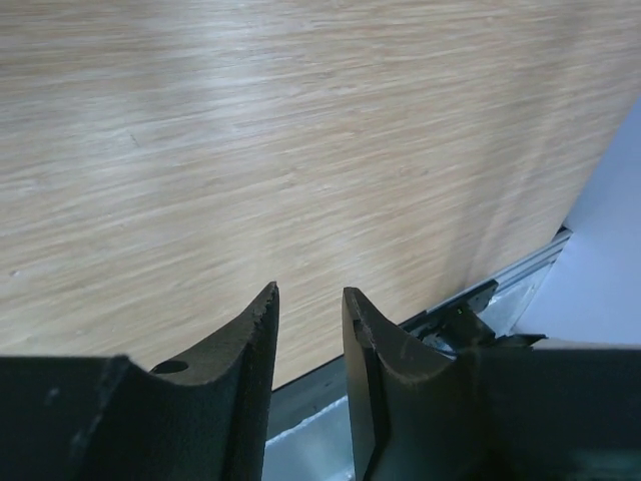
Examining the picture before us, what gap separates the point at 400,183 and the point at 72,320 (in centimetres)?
26.7

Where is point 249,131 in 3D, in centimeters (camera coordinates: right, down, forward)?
(-4.3, -6.6, 23.5)

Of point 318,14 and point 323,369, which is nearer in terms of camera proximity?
point 318,14

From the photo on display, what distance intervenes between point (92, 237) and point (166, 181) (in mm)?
52

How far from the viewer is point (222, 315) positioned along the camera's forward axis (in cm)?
32.2

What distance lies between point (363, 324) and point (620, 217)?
71.4cm

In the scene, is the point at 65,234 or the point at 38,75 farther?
the point at 65,234

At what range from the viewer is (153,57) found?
18.3 centimetres

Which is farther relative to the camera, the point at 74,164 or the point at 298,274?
the point at 298,274

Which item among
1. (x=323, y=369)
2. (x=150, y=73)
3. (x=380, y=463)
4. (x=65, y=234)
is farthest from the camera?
(x=323, y=369)

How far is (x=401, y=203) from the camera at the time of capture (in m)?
0.365

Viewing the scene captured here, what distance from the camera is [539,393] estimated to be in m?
0.032

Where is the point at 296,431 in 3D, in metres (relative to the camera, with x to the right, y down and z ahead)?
(-0.034, 0.264, 0.548)

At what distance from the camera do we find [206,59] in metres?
0.197

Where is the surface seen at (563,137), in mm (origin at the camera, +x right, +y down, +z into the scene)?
(290, -126, 467)

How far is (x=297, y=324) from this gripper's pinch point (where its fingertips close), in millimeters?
253

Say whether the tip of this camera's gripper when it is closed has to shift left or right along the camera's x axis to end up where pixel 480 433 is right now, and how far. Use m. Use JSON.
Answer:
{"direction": "right", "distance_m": 0.018}

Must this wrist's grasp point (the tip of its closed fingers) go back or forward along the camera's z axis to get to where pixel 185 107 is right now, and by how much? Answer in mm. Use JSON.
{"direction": "forward", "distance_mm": 57}

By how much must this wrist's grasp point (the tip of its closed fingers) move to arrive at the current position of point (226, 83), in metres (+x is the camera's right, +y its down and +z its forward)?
(-0.047, -0.104, 0.061)

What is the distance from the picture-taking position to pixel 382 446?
0.067 metres

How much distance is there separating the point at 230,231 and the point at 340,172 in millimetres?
92

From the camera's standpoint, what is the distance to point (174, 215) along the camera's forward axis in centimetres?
24.1

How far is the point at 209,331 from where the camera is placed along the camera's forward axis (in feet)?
1.067

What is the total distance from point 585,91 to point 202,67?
429 mm

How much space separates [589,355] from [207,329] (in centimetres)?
31.6

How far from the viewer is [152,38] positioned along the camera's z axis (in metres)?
0.179

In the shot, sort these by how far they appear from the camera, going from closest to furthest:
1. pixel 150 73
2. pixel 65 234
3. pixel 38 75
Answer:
pixel 38 75
pixel 150 73
pixel 65 234
